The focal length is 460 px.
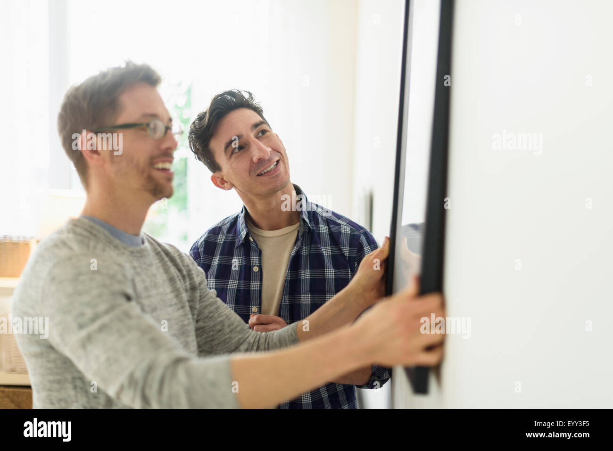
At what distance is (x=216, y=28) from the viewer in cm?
273

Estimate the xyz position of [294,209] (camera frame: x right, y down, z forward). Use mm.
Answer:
(-38, -52, 1454)

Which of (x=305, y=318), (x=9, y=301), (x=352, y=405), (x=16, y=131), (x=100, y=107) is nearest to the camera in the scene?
(x=100, y=107)

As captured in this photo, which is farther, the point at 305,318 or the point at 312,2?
the point at 312,2

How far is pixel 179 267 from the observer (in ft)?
3.11

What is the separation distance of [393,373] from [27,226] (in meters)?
2.28

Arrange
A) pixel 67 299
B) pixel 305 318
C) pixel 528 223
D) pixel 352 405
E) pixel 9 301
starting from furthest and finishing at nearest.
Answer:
pixel 9 301 → pixel 352 405 → pixel 305 318 → pixel 67 299 → pixel 528 223

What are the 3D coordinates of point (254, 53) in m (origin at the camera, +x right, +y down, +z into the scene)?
(-0.30, -1.01, 2.71)

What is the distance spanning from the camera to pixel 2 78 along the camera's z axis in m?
2.60

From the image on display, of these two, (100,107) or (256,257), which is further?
(256,257)

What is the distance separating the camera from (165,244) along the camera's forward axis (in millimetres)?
972

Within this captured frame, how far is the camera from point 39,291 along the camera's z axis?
2.21ft

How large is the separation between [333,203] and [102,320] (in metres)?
2.15

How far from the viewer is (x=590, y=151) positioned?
0.37m

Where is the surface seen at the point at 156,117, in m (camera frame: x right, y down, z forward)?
(-0.25, -0.18, 0.79)

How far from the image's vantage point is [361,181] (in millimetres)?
2203

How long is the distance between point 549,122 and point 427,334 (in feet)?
1.03

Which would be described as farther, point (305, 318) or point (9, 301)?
point (9, 301)

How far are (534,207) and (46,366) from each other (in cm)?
74

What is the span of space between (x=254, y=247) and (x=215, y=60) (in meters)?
1.74

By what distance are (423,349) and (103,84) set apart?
0.67 metres

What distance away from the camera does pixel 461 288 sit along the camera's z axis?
621 millimetres

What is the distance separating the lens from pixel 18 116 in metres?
2.63
